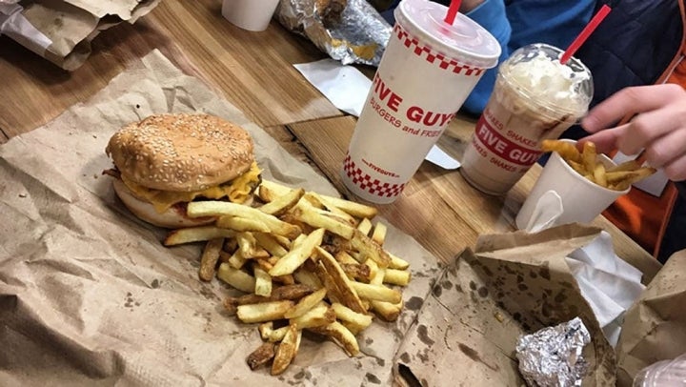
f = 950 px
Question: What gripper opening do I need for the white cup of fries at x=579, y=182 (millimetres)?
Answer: Close to 73 millimetres.

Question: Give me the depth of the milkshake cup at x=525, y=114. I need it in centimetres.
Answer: Approximately 83.4 centimetres.

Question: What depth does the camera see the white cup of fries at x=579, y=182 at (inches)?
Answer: Approximately 32.0 inches.

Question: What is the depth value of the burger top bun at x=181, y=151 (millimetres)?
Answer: Its depth is about 724 millimetres.

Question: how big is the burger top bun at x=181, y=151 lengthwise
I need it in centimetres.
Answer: 11.1 centimetres.

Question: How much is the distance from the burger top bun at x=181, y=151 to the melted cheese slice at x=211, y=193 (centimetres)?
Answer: Straight line: 4.1 centimetres.

